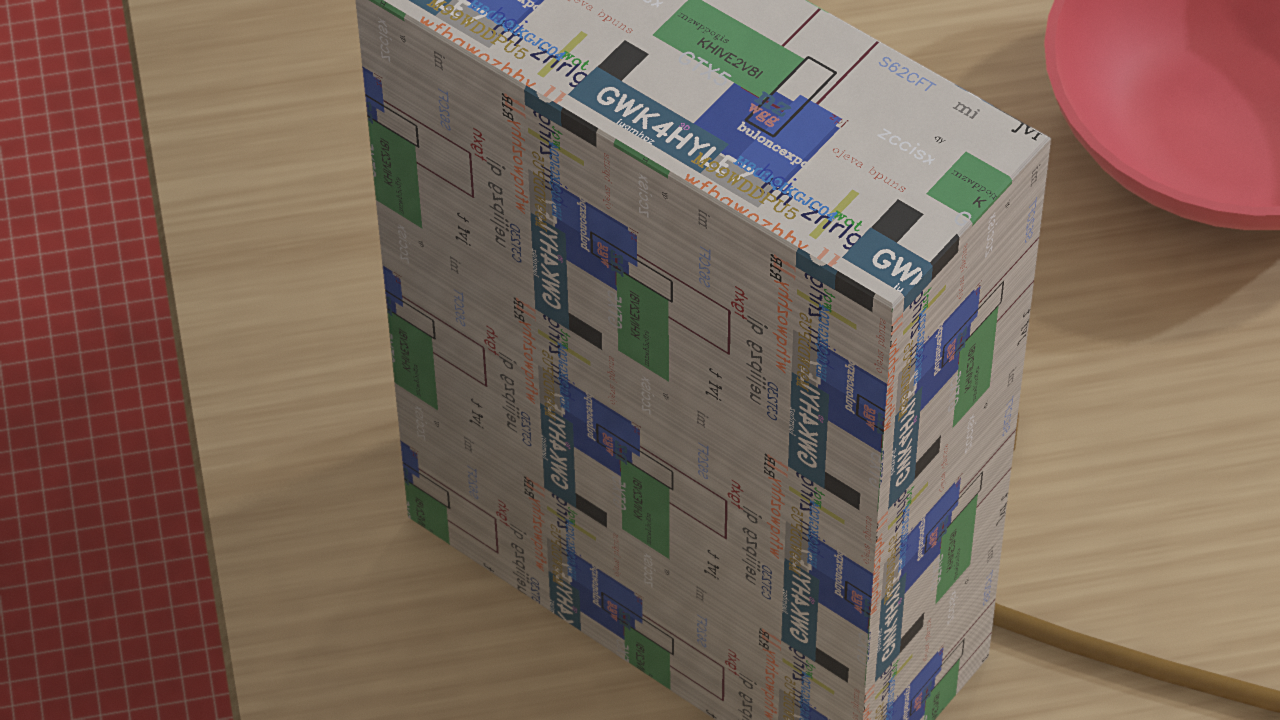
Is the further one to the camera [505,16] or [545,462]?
[545,462]

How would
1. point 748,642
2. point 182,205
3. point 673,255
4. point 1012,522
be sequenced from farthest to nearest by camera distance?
point 182,205
point 1012,522
point 748,642
point 673,255

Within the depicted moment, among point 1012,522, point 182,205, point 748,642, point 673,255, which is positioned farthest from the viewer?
point 182,205

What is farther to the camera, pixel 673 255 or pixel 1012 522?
pixel 1012 522

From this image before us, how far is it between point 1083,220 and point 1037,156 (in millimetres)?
266

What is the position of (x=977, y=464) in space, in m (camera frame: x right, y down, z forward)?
(0.081, 0.025, 0.926)

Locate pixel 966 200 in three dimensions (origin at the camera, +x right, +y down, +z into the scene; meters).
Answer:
(0.071, -0.035, 0.837)

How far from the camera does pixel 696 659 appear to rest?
0.993m

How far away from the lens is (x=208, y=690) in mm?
1807

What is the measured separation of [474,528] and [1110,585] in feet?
0.564

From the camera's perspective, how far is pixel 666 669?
1.009 meters

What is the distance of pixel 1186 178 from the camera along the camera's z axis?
111.4 centimetres

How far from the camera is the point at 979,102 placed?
33.61 inches

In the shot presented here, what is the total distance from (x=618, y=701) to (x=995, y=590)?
0.342 feet

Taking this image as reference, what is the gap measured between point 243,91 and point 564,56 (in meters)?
0.297

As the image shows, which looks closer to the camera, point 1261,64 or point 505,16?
point 505,16

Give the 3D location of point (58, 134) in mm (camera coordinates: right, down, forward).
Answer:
(-304, -118, 2010)

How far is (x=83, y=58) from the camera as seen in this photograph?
6.697ft

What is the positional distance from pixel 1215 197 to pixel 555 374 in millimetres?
258

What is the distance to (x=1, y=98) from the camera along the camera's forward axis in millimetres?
2025

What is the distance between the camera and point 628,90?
85.7 centimetres

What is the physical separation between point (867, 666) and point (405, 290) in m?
0.148

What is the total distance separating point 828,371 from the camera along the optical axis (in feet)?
2.805
